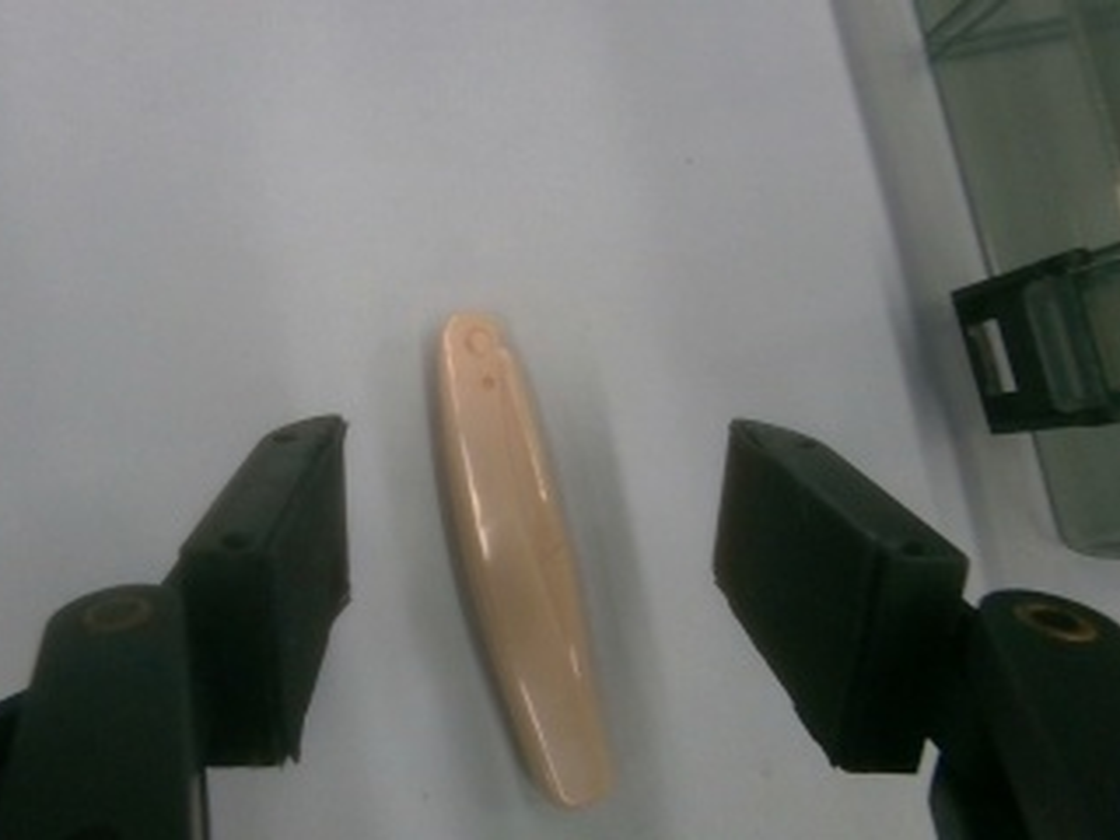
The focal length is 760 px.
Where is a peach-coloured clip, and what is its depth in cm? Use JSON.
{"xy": [498, 477], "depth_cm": 12.6}
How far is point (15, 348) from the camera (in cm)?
12.8
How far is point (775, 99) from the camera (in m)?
0.14
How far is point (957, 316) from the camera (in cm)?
13.5
